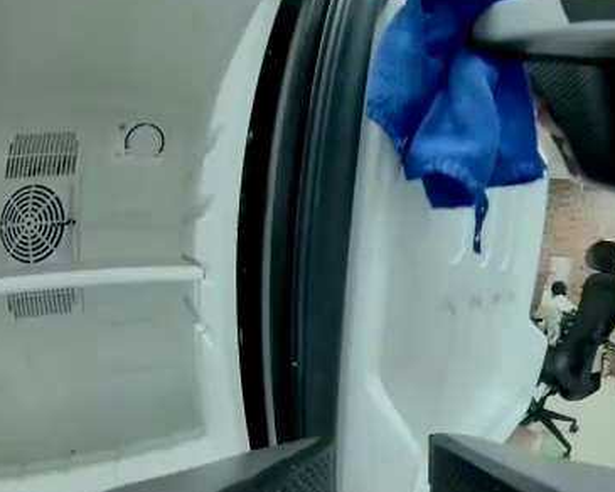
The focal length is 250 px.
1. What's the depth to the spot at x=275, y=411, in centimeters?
11.5
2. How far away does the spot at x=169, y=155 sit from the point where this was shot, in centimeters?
31.0
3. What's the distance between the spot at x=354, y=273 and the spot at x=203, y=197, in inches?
4.7
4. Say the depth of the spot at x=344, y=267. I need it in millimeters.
121
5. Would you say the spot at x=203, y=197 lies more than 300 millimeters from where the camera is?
No
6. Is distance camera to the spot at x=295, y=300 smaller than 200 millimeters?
Yes
